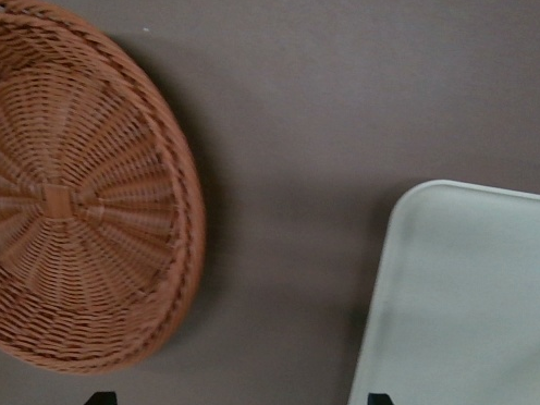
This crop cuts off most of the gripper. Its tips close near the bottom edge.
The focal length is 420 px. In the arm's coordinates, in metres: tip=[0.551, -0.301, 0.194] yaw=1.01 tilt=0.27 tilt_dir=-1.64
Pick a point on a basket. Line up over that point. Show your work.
Basket: at (64, 207)
Going straight down, the gripper lands at: (317, 260)
Error right in the picture ≈ -0.217 m
Error up in the picture ≈ 0.039 m
Picture right, in the arm's axes = (cos(yaw), sin(yaw)) = (cos(1.01), sin(1.01)) = (0.532, 0.847)
Picture up, in the arm's axes = (-sin(yaw), cos(yaw)) = (-0.847, 0.532)
Move = error right × picture right + error up × picture up = -0.217 × (0.532, 0.847) + 0.039 × (-0.847, 0.532) = (-0.148, -0.163) m
New position = tip + move = (0.551, -0.301) + (-0.148, -0.163) = (0.403, -0.464) m
Distance to move = √((-0.148)² + (-0.163)²) = 0.220 m
Lined up already (within 0.02 m)? 0.220 ≥ 0.02, so no
